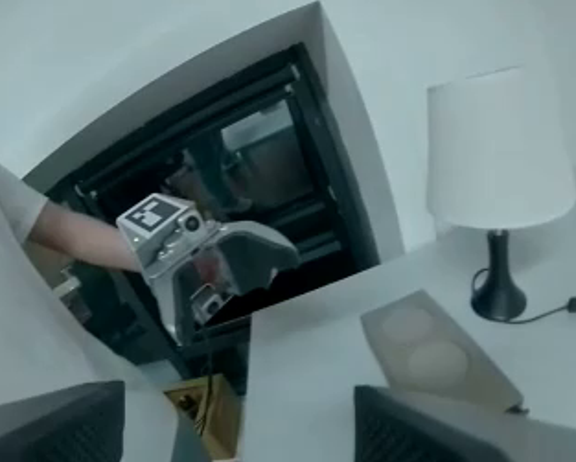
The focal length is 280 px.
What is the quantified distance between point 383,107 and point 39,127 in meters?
0.832

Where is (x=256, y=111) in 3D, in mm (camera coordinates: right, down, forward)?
(-91, -386, 860)

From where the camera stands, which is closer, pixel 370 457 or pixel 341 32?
pixel 370 457

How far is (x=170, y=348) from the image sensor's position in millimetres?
1151

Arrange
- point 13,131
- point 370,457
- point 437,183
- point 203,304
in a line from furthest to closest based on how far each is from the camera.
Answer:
1. point 13,131
2. point 437,183
3. point 203,304
4. point 370,457

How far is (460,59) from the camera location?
0.568m

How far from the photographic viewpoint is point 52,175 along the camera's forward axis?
722 mm

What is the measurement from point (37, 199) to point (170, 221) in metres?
0.317

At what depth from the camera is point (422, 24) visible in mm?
539

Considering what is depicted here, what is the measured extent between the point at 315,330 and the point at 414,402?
20.79 inches

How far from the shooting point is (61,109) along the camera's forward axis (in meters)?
0.513

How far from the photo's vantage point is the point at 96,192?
89.0cm

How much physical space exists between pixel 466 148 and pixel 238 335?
3.581ft

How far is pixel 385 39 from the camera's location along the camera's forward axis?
1.791 feet

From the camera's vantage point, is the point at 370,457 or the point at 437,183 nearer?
the point at 370,457

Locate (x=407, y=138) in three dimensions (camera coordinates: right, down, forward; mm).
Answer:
(274, -208, 616)

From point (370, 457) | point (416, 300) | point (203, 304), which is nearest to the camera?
point (370, 457)

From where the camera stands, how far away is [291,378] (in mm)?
470

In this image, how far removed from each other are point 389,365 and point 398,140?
47.8 cm

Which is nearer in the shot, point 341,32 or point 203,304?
point 203,304

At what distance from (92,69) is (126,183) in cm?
49.4

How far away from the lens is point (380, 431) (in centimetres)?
6.9

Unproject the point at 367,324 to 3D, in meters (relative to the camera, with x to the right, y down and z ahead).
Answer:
(0.131, 0.149, 0.435)
